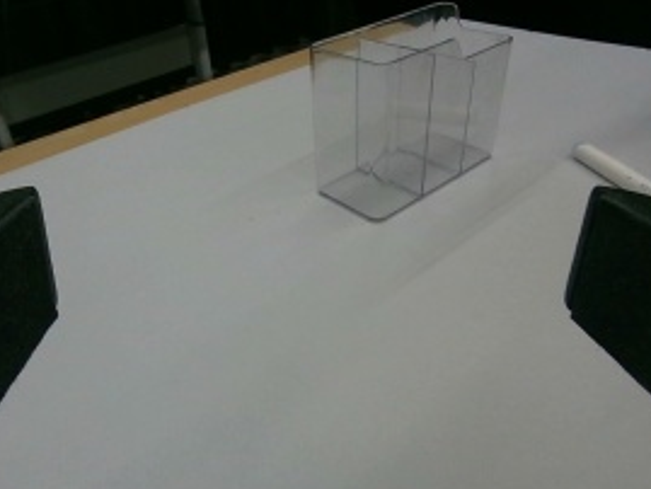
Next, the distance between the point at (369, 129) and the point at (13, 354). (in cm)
26.8 cm

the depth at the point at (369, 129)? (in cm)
31.7 cm

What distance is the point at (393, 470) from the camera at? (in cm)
20.9 cm

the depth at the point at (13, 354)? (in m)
0.072 m

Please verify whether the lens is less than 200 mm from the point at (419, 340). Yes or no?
no

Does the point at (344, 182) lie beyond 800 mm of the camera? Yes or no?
no

